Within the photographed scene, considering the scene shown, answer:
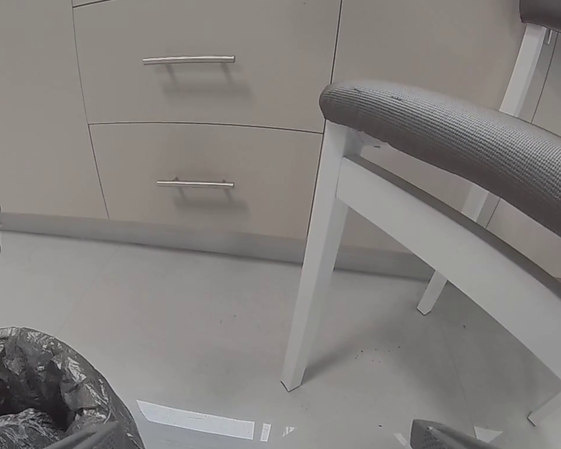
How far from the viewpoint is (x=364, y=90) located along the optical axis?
0.202m

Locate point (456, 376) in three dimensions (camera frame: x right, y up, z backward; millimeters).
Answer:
(352, -284, -501)

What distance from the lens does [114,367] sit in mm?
451

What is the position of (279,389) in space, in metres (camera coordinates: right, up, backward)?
(0.000, -0.272, -0.460)

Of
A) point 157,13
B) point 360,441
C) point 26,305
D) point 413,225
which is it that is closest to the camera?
point 413,225

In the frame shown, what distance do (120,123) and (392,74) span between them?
488 millimetres

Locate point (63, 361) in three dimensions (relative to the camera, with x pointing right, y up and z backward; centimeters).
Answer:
(-18.0, -10.8, -19.7)

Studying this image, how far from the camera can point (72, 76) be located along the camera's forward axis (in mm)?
479

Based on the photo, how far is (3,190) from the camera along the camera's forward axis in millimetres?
614

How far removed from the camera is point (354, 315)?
622 mm

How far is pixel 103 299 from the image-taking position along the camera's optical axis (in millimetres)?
583

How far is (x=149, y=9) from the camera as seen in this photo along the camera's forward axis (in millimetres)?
424

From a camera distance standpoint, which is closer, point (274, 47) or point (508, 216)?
point (274, 47)

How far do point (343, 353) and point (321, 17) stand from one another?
1.873 feet

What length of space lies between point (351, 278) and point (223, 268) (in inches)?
12.36

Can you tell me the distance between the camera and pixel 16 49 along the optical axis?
44.0 centimetres

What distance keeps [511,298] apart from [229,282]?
0.588 m

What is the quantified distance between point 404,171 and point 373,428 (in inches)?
17.70

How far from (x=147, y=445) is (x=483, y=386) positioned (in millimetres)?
621

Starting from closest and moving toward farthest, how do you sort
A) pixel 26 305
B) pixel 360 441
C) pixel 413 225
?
pixel 413 225 < pixel 360 441 < pixel 26 305

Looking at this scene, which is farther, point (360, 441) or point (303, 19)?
point (303, 19)

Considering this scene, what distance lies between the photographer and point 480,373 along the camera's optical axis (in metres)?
0.511

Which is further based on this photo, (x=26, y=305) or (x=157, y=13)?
(x=26, y=305)
